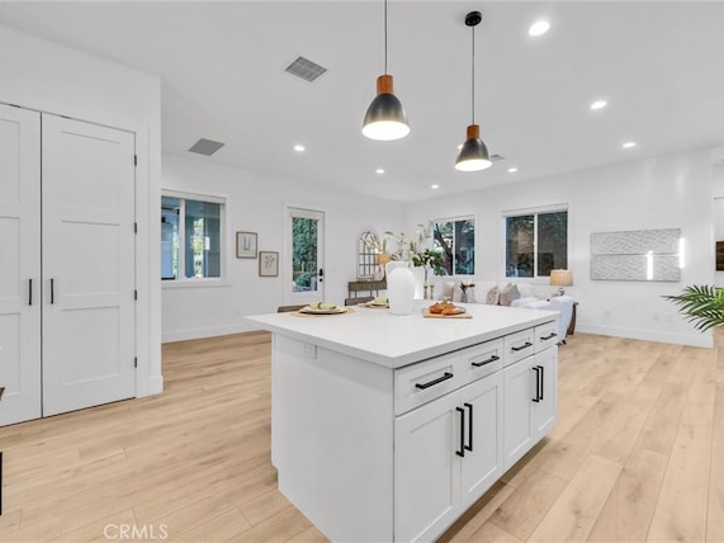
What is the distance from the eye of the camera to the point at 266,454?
2.12 metres

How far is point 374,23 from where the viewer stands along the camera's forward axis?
2341mm

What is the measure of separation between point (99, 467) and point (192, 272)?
13.1 ft

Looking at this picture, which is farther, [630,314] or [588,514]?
[630,314]

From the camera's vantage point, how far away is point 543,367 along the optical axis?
198 centimetres

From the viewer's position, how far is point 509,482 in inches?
70.7

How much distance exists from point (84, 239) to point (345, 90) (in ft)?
8.44

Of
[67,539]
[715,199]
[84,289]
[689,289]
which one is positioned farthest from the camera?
[715,199]

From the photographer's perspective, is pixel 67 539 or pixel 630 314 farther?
pixel 630 314

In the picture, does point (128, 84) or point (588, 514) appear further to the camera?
point (128, 84)

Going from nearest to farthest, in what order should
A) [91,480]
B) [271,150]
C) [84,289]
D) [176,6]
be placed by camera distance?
[91,480]
[176,6]
[84,289]
[271,150]

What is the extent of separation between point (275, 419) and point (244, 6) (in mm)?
2589

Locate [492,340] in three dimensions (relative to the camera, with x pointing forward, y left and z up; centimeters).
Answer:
(159, -63, -33)

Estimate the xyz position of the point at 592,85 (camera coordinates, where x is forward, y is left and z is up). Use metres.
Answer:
(3.05, -2.14, 1.72)

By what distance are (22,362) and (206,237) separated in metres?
3.46

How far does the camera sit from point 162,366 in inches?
156

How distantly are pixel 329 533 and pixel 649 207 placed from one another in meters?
6.28

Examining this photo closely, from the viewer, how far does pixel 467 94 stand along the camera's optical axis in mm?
3256

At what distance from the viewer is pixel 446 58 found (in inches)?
107

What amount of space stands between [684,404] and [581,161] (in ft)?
12.9

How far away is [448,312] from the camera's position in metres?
1.93

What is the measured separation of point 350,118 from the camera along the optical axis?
3841 mm

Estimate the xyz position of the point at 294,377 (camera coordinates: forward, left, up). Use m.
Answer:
(1.62, 0.32, -0.51)
